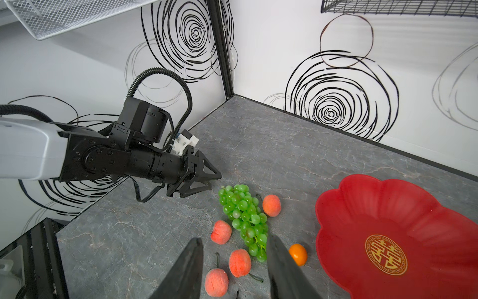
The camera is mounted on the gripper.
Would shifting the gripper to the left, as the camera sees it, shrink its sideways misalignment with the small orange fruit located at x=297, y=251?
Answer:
No.
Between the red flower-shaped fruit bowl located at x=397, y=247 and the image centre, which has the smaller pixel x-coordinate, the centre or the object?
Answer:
The centre.
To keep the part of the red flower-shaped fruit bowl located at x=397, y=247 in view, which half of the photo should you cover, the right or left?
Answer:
Left.
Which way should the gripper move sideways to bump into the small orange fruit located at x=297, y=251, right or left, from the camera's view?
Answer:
Right.
